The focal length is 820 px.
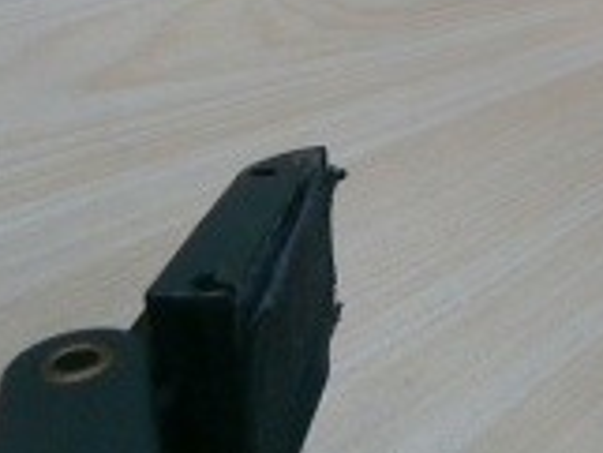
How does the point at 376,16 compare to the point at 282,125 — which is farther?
the point at 376,16

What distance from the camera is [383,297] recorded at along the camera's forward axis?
205 mm

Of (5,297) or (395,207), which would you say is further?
(395,207)

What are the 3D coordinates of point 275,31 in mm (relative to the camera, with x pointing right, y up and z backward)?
(-8, 63, -267)

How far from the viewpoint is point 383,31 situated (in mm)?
281

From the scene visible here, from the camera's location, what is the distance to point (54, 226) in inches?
7.91

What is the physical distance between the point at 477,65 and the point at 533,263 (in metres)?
0.089

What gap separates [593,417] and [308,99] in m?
0.123

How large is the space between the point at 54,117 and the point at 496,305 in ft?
0.402

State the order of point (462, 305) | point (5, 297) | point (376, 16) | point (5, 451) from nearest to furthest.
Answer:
point (5, 451)
point (5, 297)
point (462, 305)
point (376, 16)

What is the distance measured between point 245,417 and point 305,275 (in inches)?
0.72

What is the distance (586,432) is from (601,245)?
0.211 ft

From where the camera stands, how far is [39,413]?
0.219ft

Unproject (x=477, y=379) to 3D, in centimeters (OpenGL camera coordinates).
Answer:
(4.2, -3.7, -19.4)

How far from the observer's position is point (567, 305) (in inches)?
8.41

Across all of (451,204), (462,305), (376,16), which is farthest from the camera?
(376,16)

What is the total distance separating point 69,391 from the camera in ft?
0.225

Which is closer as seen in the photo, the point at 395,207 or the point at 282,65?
the point at 395,207

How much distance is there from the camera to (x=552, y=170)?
0.250 meters

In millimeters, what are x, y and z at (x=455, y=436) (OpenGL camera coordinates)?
(34, -47, -183)

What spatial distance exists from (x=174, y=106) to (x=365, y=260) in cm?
7.0

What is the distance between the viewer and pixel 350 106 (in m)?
0.250

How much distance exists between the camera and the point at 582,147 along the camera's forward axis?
26.0 cm
